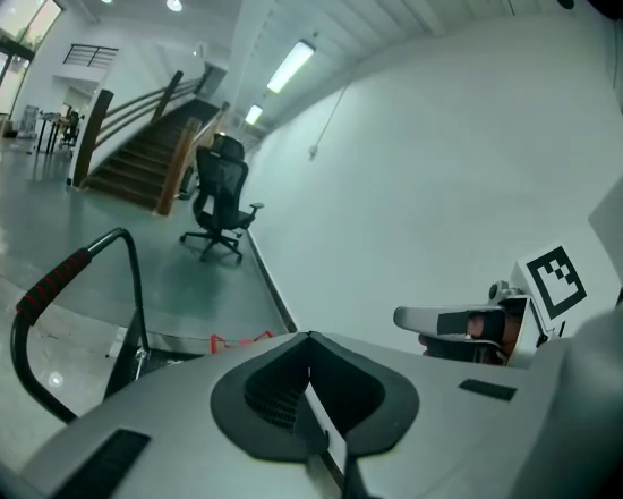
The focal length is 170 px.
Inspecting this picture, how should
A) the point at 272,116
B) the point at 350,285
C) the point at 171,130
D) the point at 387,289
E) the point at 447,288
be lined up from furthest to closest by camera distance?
the point at 272,116, the point at 171,130, the point at 350,285, the point at 387,289, the point at 447,288

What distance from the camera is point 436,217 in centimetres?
57.7

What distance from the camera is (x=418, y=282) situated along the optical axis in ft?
1.91

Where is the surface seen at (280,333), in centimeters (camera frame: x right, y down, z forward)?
(-20.2, 55.7, 105.3)

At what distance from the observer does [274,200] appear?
2.04 metres

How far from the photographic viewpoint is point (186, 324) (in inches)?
29.84

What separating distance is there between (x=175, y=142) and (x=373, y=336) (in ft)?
13.84

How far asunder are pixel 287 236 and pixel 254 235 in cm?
97.7

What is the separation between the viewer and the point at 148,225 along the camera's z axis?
1418 millimetres

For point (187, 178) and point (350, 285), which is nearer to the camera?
point (350, 285)

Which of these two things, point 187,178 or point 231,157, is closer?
point 231,157

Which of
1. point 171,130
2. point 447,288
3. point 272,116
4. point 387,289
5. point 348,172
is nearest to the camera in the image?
point 447,288

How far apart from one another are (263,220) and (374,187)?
1.64 m

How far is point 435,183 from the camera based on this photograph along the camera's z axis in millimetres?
598

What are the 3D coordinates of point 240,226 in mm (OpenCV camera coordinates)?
(-681, -223, 1566)

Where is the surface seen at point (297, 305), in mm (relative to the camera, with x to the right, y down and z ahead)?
(-95, 384, 1138)

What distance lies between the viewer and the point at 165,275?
39.29 inches

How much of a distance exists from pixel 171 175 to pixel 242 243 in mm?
1303

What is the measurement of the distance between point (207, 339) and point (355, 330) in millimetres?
747

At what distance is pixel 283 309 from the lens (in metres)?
1.23

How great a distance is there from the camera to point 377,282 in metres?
0.72

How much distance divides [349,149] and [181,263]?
5.216 ft

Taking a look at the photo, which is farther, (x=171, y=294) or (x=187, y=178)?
(x=187, y=178)
